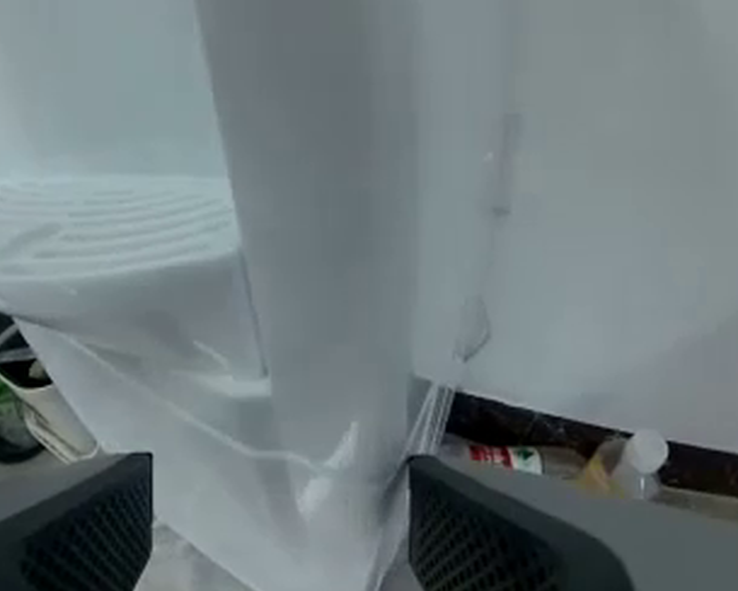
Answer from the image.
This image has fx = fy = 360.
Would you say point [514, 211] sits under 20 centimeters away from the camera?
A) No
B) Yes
A

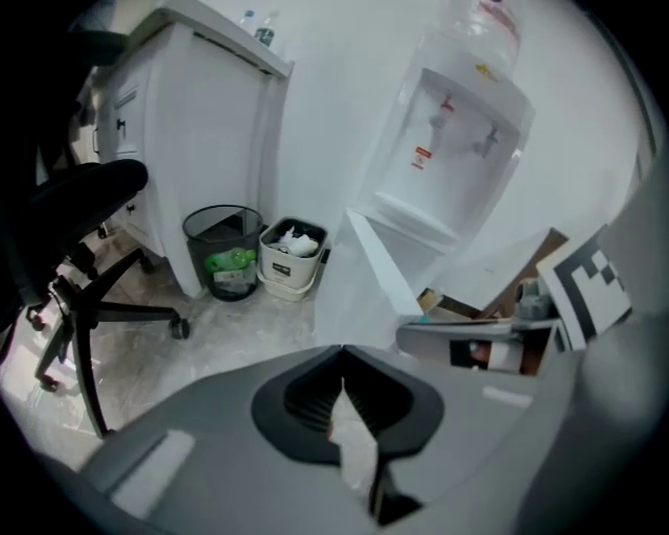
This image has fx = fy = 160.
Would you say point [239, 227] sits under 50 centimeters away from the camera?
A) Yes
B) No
B

